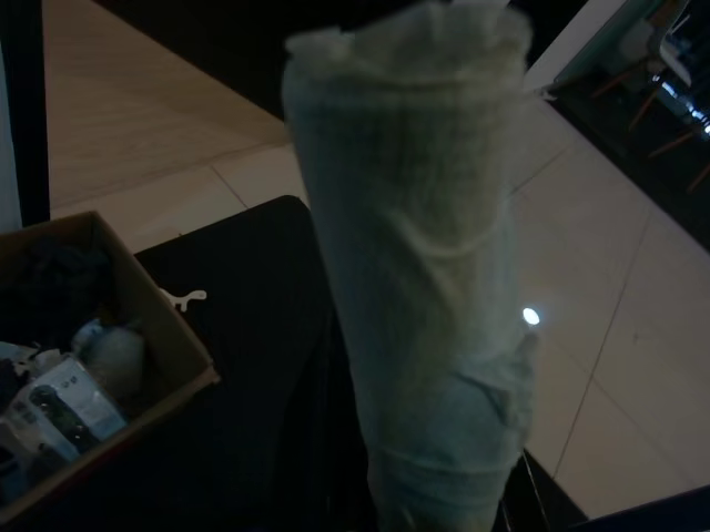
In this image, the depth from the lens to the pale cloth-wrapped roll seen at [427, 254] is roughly 3.6 inches.
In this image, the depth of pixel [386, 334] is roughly 3.9 inches.
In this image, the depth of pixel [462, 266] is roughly 3.7 inches.
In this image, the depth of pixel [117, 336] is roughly 23.9 inches.
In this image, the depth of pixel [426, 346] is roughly 3.8 inches.
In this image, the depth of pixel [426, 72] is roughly 4.2 inches.
